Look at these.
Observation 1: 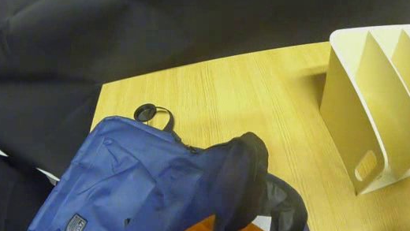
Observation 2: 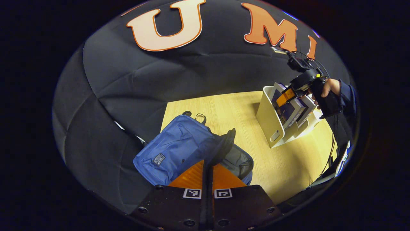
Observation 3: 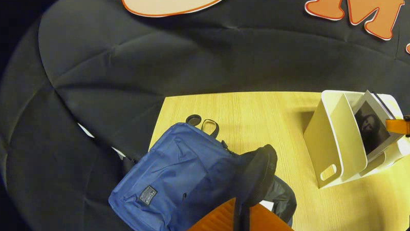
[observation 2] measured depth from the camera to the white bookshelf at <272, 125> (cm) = 36.3
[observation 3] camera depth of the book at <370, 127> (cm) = 26.4
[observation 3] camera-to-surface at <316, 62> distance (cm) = 43.3
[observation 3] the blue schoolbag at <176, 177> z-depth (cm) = 35.0
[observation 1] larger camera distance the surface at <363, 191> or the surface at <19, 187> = surface at <19, 187>
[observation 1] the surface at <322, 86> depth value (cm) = 53.1
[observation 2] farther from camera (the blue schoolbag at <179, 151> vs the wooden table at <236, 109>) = wooden table
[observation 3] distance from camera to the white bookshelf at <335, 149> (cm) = 28.2
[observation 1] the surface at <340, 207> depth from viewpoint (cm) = 35.6
